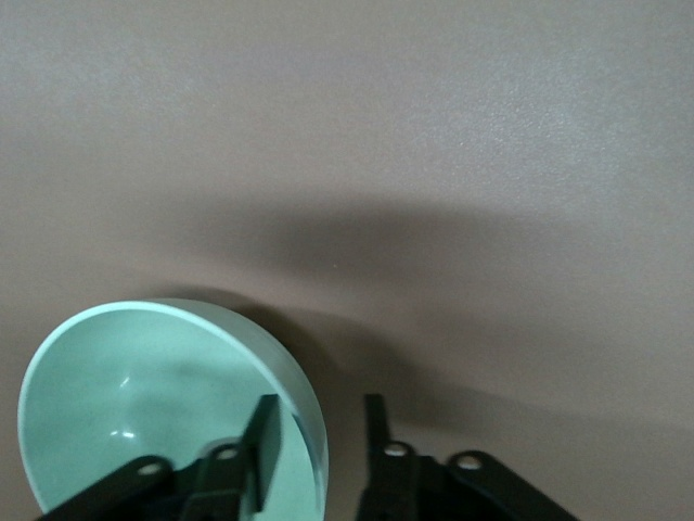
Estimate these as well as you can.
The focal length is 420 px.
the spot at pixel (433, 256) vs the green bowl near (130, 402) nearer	The spot at pixel (433, 256).
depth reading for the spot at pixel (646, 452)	167 mm.
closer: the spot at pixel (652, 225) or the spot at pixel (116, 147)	The spot at pixel (652, 225).
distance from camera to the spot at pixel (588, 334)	164 mm.
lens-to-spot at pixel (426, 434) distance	188 mm.
